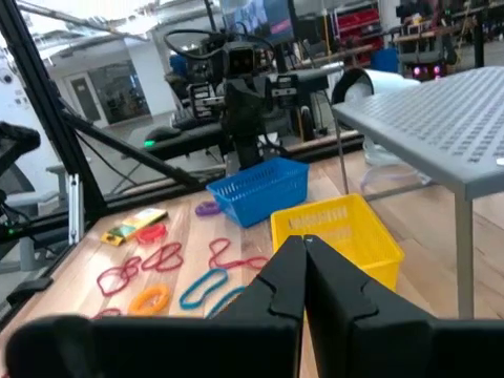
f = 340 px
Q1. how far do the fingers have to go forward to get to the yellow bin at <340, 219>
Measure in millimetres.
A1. 279 mm or so.

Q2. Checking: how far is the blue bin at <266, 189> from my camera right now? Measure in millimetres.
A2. The depth is 535 mm.

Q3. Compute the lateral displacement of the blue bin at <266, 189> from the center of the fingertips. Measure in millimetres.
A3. 17 mm to the left, approximately.

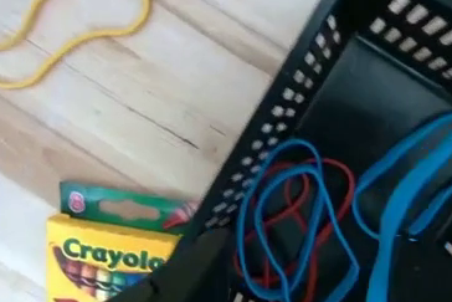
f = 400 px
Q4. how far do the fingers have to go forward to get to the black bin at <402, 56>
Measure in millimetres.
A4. 80 mm or so.

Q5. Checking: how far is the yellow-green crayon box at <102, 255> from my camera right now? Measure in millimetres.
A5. The depth is 194 mm.

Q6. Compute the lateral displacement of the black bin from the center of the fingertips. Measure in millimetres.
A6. 45 mm to the right, approximately.

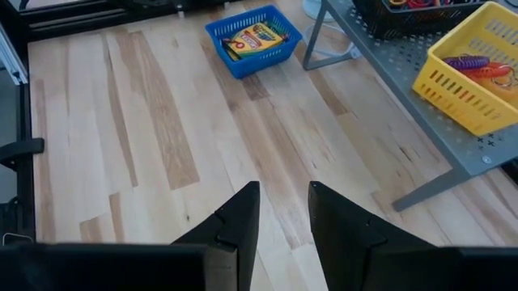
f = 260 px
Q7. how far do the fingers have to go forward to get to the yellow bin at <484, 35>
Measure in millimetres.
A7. 272 mm or so.

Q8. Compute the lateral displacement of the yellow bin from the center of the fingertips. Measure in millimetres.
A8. 280 mm to the right, approximately.

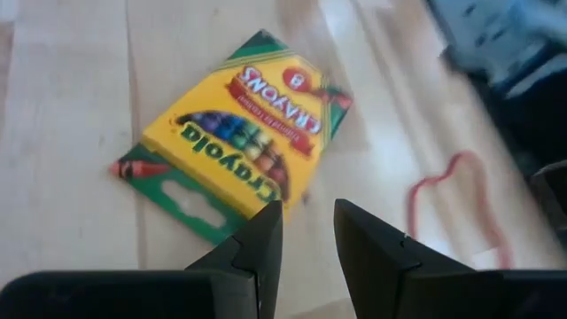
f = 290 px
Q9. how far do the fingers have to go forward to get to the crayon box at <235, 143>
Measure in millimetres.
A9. 31 mm or so.

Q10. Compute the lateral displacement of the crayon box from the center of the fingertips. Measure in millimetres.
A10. 33 mm to the left, approximately.

